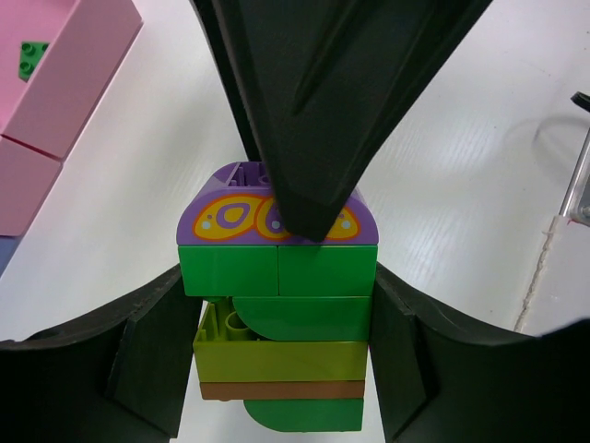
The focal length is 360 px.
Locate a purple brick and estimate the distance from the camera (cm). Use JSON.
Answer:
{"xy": [235, 175], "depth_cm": 12.3}

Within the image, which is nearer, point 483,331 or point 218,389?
point 483,331

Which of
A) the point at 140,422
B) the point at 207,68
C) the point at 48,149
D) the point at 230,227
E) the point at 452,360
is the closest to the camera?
the point at 452,360

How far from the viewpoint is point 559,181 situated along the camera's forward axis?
33.3cm

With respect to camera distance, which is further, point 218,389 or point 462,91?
point 462,91

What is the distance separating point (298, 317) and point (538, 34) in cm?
38.5

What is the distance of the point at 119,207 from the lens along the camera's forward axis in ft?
1.02

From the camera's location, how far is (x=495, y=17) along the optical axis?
34.4 cm

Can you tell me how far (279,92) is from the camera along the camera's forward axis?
0.264 ft

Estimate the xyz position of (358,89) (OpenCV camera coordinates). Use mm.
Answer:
(14, -30, 82)

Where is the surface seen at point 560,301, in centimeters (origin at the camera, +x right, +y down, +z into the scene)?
(23.3, 7.1, 31.9)

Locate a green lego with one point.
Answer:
(34, 57)

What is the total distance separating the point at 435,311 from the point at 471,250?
0.26 metres

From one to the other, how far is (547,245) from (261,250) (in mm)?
318

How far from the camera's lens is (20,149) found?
0.26 m

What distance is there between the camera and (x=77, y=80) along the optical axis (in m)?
0.28

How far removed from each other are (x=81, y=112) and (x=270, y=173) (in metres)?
0.29

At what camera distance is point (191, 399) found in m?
0.30

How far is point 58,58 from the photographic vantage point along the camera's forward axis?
10.15 inches
